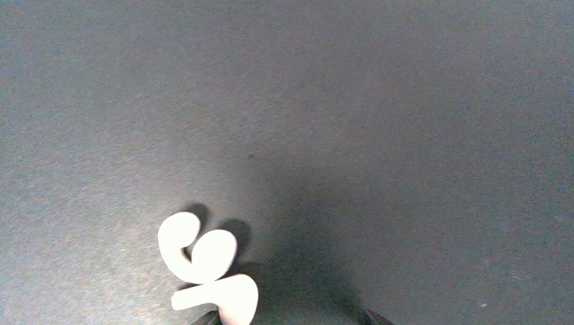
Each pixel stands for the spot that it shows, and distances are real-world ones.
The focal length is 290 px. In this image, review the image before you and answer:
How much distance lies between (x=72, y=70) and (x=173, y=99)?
4.2 cm

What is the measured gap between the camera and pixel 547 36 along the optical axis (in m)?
0.119

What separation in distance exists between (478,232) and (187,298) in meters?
0.115

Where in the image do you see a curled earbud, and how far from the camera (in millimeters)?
[204, 260], 102 millimeters

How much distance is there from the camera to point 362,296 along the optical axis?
0.111 meters

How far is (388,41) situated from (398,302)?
102 mm

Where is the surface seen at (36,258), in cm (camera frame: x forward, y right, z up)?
(11.0, -9.4, -3.6)

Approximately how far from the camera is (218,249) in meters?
0.104

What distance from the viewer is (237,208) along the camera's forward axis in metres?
0.112

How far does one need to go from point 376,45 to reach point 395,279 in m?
0.093

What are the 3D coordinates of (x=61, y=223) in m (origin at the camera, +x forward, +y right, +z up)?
(0.111, -0.085, -0.023)

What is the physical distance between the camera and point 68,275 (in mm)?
110

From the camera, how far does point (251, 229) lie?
11.2cm

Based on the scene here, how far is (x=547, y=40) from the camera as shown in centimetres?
11.8

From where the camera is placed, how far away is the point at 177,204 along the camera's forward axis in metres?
0.112
